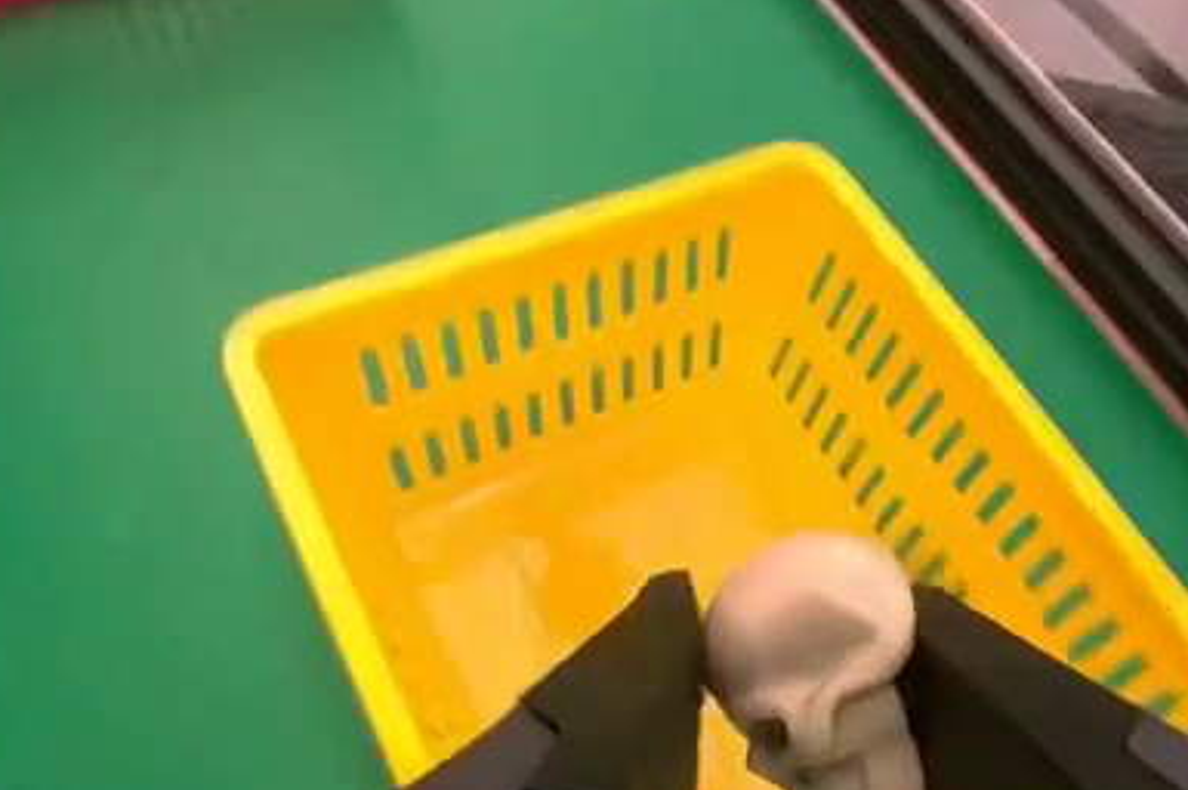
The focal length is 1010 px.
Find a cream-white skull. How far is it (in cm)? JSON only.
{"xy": [810, 621], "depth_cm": 9.1}
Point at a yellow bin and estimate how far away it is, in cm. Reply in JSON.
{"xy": [680, 374], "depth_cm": 21.9}
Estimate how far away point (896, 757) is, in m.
0.094
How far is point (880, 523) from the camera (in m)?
0.209
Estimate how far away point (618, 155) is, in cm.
26.9
